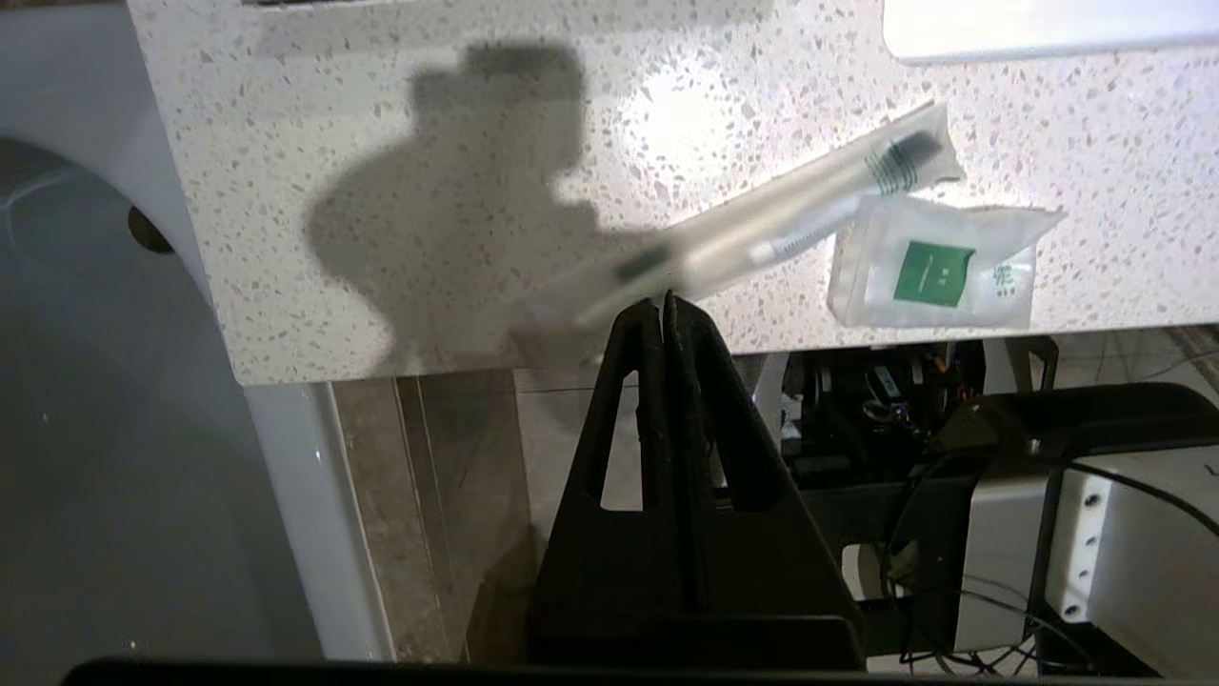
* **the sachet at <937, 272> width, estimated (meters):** 0.053
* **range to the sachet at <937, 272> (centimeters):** 27.3
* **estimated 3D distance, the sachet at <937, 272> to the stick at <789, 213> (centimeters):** 6.8
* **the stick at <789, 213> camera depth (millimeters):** 283
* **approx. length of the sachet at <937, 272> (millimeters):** 88
